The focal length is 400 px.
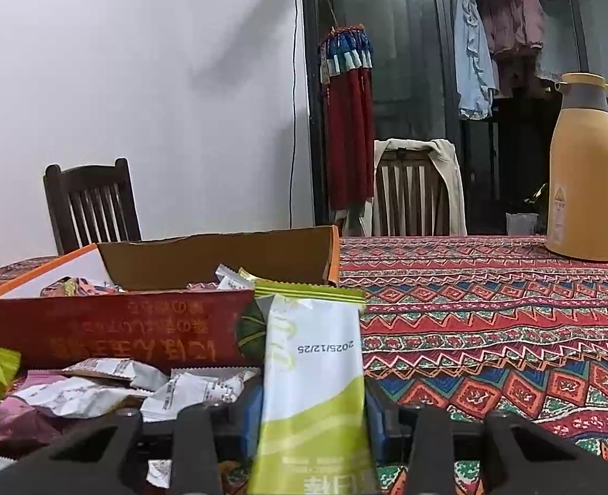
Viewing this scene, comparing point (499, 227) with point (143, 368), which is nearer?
point (143, 368)

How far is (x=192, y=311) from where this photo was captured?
26.4 centimetres

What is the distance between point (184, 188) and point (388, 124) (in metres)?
1.12

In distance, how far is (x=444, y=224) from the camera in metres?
1.68

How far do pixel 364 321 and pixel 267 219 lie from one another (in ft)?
5.75

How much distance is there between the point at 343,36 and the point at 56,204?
1244 mm

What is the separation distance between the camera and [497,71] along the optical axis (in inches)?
105.80

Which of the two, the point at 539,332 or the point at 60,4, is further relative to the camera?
the point at 60,4

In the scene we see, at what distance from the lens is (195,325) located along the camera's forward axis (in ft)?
0.88

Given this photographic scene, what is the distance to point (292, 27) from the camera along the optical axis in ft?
6.17

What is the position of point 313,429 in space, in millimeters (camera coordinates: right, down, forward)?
(3, 56, 114)

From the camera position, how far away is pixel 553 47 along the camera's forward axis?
2239 millimetres

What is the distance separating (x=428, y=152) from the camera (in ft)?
5.44

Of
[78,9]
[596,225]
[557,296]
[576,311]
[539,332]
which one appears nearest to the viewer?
[539,332]

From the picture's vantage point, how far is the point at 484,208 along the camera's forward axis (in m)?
3.27

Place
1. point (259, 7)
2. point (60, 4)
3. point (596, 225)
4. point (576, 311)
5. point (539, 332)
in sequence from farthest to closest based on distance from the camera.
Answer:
point (259, 7), point (60, 4), point (596, 225), point (576, 311), point (539, 332)

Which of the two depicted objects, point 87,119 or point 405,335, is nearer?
point 405,335

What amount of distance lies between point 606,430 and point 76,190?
1251 millimetres

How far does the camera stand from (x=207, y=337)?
0.881 ft

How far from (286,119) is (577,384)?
1.94 metres

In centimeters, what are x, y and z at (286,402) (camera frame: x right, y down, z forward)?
(-0.6, 5.1, 12.5)

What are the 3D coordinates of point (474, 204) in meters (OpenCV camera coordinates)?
(1.431, -0.391, 3.155)

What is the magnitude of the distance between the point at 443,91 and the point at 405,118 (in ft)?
0.88
